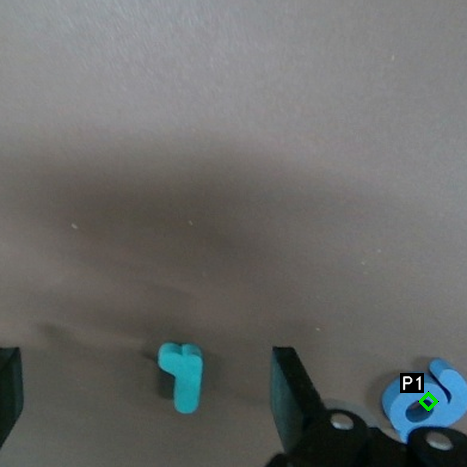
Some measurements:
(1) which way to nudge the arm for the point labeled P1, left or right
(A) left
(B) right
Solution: B
